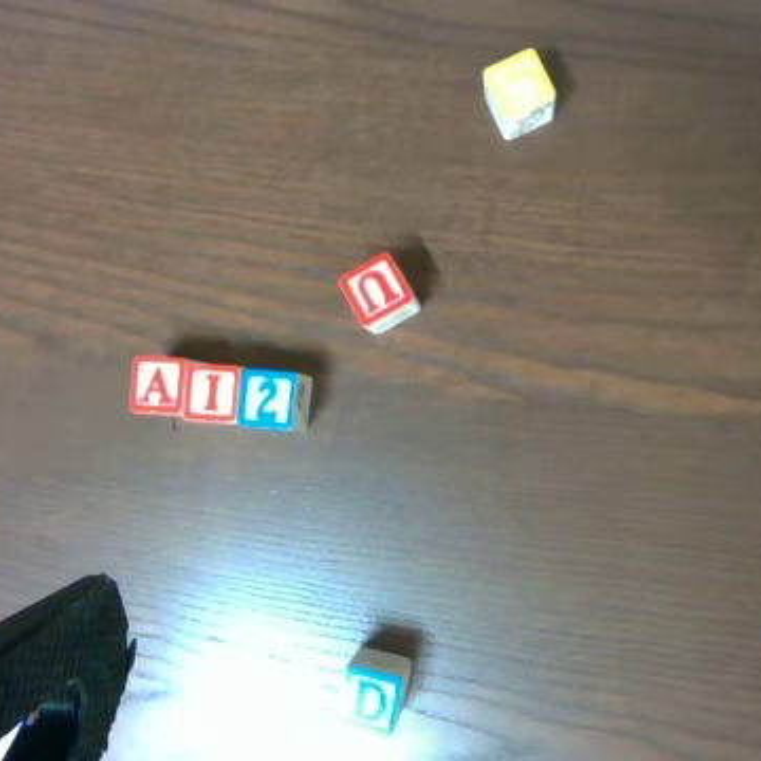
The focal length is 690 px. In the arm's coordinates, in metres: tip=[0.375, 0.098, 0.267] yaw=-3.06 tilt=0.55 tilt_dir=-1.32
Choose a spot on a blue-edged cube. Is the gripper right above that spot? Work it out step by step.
Blue-edged cube: at (273, 398)
Going straight down, the gripper lands at: (501, 501)
Gap right in the picture: about -0.117 m
Gap up in the picture: about 0.053 m
Picture right, in the arm's axes = (cos(yaw), sin(yaw)) = (cos(-3.06), sin(-3.06)) = (-0.997, -0.082)
Picture up, in the arm's axes = (-sin(yaw), cos(yaw)) = (0.082, -0.997)
Move = gap right * picture right + gap up * picture up = -0.117 * (-0.997, -0.082) + 0.053 * (0.082, -0.997) = (0.121, -0.043) m
New position = tip + move = (0.375, 0.098) + (0.121, -0.043) = (0.496, 0.055) m
Distance to move = sqrt(0.121^2 + (-0.043)^2) = 0.128 m
Lined up (within 0.02 m)? 0.128 >= 0.02, so no
